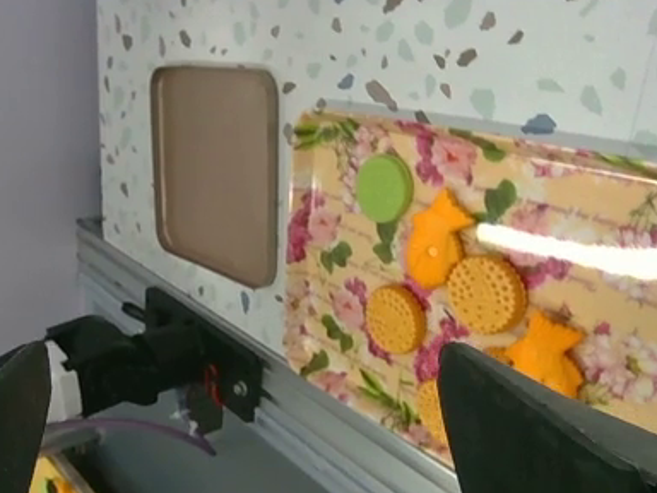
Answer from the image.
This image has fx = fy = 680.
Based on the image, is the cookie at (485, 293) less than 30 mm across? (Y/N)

N

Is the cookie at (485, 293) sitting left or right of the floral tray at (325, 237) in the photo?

right

